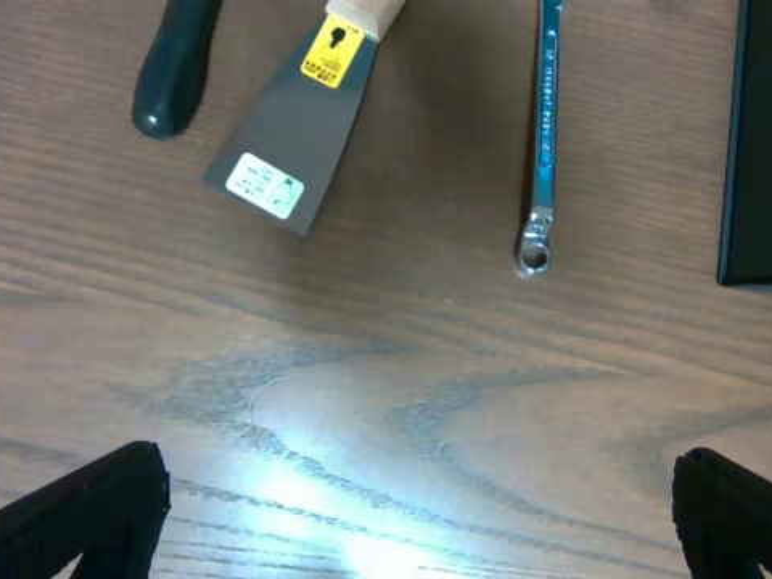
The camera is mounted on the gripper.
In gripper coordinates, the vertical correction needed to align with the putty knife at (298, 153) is 0.025 m up.
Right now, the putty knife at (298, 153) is 0.172 m from the gripper tips.
